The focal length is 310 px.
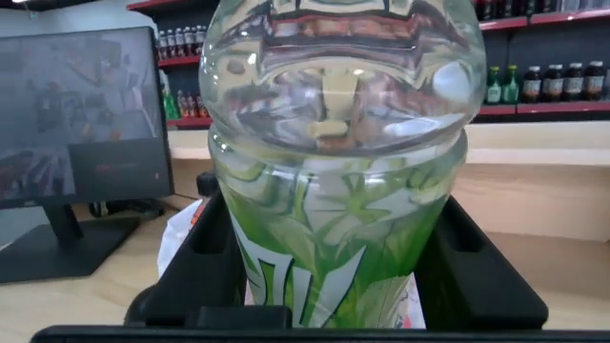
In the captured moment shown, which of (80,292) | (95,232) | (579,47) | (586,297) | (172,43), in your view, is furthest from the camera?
(172,43)

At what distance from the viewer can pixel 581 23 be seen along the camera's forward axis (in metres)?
1.514

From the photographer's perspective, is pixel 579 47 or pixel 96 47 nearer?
pixel 96 47

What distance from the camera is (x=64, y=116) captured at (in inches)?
20.53

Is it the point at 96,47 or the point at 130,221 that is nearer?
the point at 96,47

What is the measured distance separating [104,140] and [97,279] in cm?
22.9

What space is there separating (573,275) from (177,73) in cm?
222.5

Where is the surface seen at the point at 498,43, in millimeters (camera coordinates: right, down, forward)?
(1057, -695, 1669)

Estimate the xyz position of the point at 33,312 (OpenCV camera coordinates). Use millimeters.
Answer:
(-393, 206, 458)

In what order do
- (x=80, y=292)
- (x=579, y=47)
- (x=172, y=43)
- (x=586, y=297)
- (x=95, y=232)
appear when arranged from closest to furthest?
(x=586, y=297)
(x=80, y=292)
(x=95, y=232)
(x=579, y=47)
(x=172, y=43)

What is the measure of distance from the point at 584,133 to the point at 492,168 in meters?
0.116

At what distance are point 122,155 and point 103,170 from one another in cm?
4.2

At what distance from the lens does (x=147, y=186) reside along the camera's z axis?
526 mm

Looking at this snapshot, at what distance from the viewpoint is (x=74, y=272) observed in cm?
51.7

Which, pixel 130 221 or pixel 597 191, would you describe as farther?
pixel 130 221

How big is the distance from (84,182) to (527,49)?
2.024 meters

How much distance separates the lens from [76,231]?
599mm

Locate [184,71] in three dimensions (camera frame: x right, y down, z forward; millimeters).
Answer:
(-789, -670, 2089)

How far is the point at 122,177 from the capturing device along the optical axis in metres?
0.525

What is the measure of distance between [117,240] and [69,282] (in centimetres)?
9.9

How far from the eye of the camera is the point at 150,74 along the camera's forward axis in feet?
1.668

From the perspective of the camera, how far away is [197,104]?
200.5 cm

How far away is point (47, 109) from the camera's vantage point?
521 millimetres
